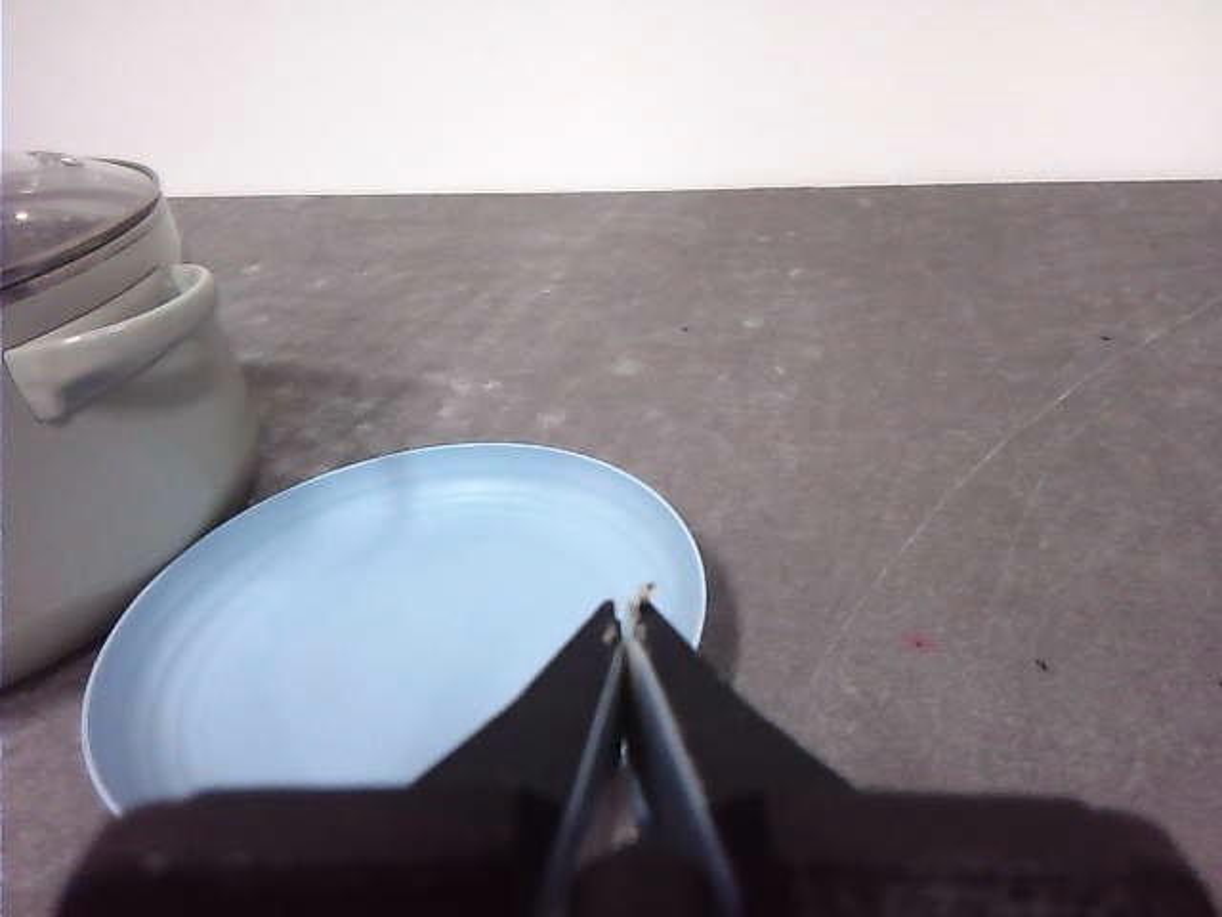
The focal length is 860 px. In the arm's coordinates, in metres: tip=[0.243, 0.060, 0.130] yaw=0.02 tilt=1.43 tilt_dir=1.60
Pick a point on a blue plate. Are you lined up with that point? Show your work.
Blue plate: at (375, 610)
Where the gripper would land if it went straight down: below the picture
Offset right in the picture ≈ -0.100 m
Offset up in the picture ≈ 0.150 m
Picture right, in the arm's axes = (cos(yaw), sin(yaw)) = (cos(0.02), sin(0.02)) = (1.000, 0.020)
Picture up, in the arm's axes = (-sin(yaw), cos(yaw)) = (-0.020, 1.000)
Move = offset right × picture right + offset up × picture up = -0.100 × (1.000, 0.020) + 0.150 × (-0.020, 1.000) = (-0.103, 0.148) m
Goal = tip + move = (0.243, 0.060) + (-0.103, 0.148) = (0.140, 0.208) m
Distance to move = √((-0.103)² + 0.148²) = 0.180 m
Lined up (within 0.02 m)? 0.180 ≥ 0.02, so no
